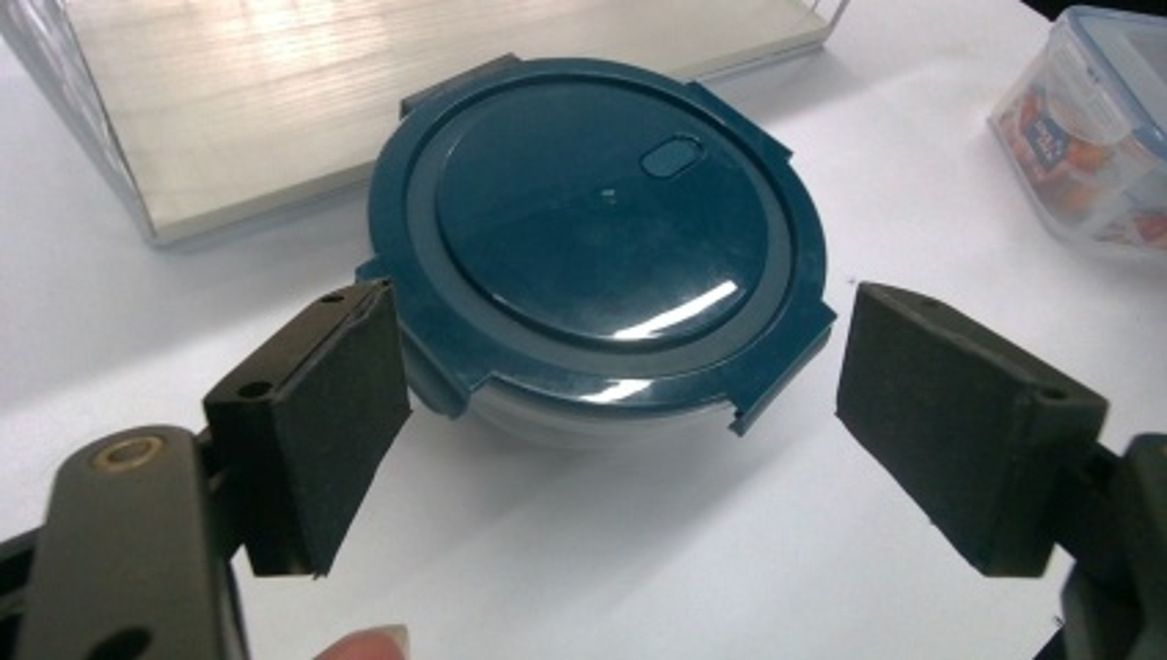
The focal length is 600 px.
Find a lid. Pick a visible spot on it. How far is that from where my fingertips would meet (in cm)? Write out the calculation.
Where the fingertips would meet: pixel (610, 304), depth ~ 10.8 cm
Lid: pixel (593, 218), depth ~ 18.6 cm
Ahead = object depth - fingertip depth = 18.6 - 10.8 = 7.8 cm
Right of the fingertips ~ -0.2 cm
Down from the fingertips ~ -3.0 cm
Total distance = sqrt(ahead**2 + right**2 + down**2) = sqrt(7.8**2 + (-0.2)**2 + (-3.0)**2) = 8.4 cm
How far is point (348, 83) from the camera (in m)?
0.279
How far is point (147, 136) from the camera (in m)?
0.244
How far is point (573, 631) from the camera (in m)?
0.186
